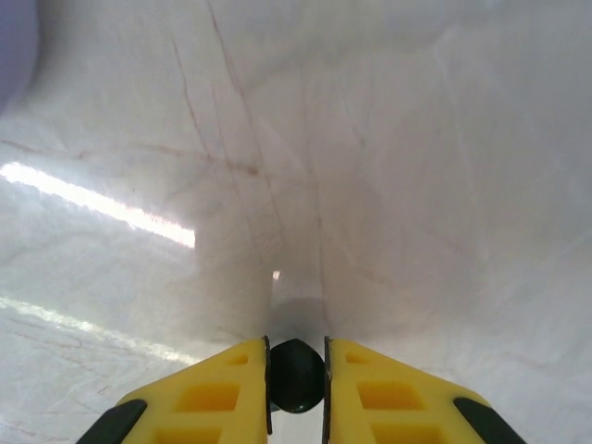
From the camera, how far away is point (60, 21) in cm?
6.5

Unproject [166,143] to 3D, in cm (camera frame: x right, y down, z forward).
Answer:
(-2.6, -1.6, 7.5)

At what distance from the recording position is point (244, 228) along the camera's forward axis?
0.084m

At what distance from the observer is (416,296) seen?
9.4 cm

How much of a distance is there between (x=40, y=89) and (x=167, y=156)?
0.087 ft

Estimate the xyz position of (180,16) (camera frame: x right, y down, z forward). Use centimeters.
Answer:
(-2.0, -3.8, 6.5)

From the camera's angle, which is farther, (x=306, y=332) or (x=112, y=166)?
(x=306, y=332)

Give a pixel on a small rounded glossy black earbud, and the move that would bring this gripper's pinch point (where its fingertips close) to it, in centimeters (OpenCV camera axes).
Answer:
[296,379], offset (0.0, 0.2, -0.7)

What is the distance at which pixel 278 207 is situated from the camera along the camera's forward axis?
3.24 inches

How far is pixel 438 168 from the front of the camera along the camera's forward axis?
8.0cm

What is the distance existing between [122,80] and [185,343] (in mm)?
67

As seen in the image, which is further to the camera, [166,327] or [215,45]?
[166,327]

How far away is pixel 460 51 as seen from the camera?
0.228 ft

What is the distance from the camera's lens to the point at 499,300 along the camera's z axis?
9.6 centimetres

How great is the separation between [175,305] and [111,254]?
0.066ft

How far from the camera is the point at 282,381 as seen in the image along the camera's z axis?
3.41 inches

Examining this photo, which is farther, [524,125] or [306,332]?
[306,332]

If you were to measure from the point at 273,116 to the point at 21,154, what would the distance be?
5.3 cm
